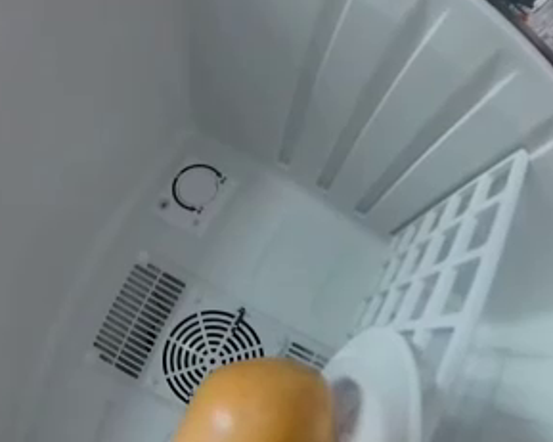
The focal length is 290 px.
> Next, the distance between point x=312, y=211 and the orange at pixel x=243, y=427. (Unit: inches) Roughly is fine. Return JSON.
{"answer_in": 8}
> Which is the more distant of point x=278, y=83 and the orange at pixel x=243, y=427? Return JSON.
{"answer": "point x=278, y=83"}
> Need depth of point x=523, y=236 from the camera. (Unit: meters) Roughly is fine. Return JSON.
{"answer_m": 0.16}
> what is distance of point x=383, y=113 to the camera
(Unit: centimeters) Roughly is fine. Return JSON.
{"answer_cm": 17}
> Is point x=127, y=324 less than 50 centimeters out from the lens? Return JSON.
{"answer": true}
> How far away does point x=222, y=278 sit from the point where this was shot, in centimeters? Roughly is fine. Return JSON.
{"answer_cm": 23}
